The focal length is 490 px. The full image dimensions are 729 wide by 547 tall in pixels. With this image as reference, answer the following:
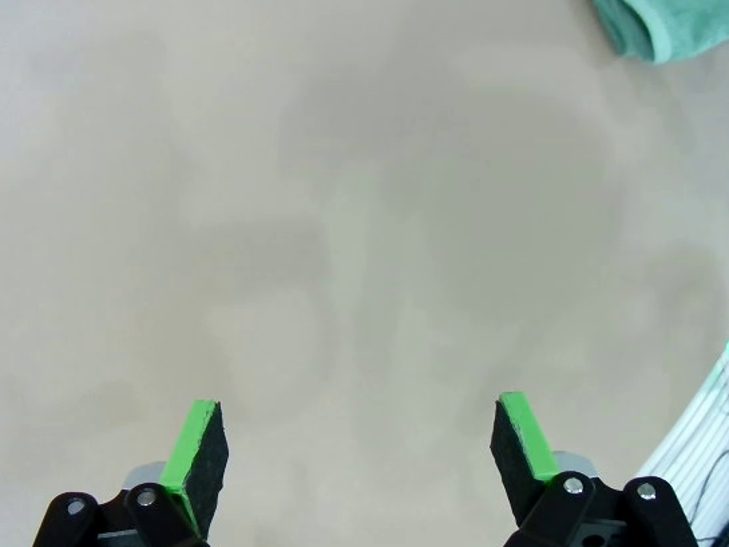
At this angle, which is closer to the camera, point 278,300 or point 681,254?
point 278,300

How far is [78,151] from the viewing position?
0.217 metres

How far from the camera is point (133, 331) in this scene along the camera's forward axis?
227 millimetres

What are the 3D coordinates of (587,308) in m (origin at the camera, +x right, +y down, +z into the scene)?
(0.161, 0.025, 0.325)

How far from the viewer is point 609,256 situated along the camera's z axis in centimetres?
33.3

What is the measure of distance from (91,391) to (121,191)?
0.104m

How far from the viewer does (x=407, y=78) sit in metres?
0.279

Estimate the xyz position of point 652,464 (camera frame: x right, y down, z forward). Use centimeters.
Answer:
(39.6, 26.3, 55.0)

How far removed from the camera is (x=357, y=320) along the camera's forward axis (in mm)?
267

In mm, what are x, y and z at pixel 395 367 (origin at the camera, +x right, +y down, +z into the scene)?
(18, 54, 275)

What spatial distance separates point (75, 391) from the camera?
0.216 metres

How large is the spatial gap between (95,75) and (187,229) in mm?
102

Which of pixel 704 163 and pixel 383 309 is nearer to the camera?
pixel 383 309

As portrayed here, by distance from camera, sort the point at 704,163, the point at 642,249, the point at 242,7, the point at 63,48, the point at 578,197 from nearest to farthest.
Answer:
the point at 63,48 → the point at 242,7 → the point at 578,197 → the point at 642,249 → the point at 704,163

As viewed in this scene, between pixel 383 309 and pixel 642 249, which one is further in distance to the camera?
pixel 642 249

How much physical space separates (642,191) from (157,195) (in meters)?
0.355

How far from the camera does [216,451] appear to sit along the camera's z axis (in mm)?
121

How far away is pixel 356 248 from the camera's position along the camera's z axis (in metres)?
0.267

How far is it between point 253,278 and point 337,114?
0.103 metres

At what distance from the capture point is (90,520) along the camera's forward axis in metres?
0.079

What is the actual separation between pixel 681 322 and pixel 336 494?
1.076 ft

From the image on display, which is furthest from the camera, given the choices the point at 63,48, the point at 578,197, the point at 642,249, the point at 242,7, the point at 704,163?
the point at 704,163

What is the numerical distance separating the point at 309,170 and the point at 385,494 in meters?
0.194
